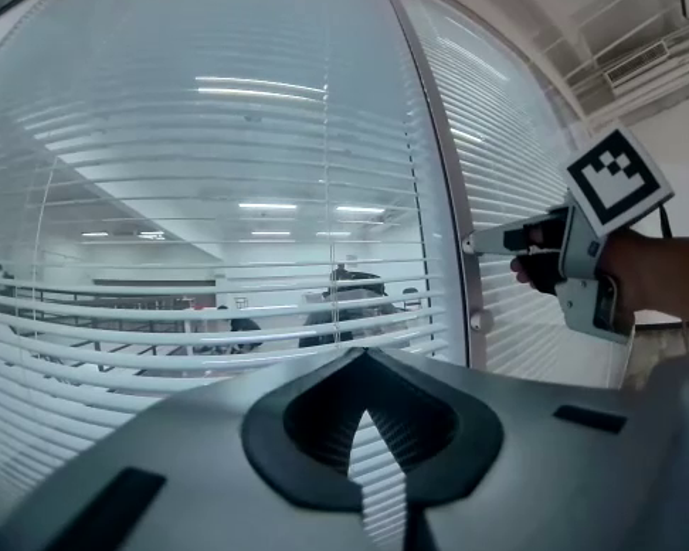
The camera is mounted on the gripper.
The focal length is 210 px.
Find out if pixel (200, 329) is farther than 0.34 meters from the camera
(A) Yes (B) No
B
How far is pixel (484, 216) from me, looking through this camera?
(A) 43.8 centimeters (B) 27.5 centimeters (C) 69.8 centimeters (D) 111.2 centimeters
B
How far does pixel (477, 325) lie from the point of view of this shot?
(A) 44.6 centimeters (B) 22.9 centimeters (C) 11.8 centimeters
B
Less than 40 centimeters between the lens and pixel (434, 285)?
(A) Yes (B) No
A
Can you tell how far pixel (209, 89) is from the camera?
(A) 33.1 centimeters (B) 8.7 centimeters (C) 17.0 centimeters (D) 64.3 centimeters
C
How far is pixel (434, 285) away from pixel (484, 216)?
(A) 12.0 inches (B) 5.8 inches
B
